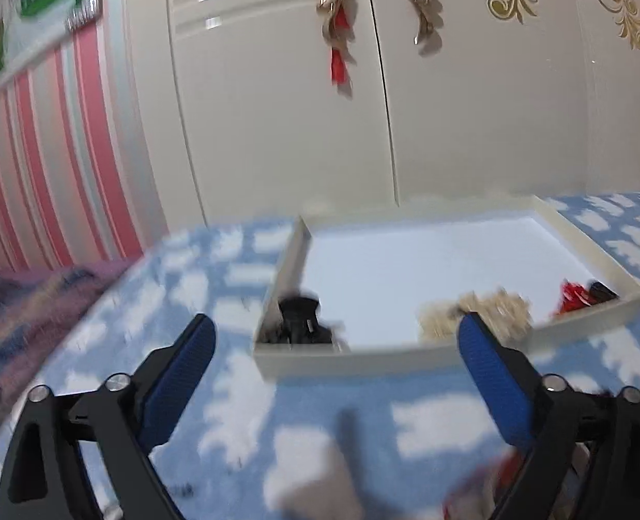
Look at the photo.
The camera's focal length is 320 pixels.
Q: If you stretched a string from the spot at 121,190 straight to the spot at 529,107, how long would it be? Roughly is fine.
A: 138cm.
Q: Which one's further back, the spot at 518,6 or the spot at 331,368?
A: The spot at 518,6.
Q: Quick one: depth of the spot at 121,190? Roughly is fine.
A: 112cm.
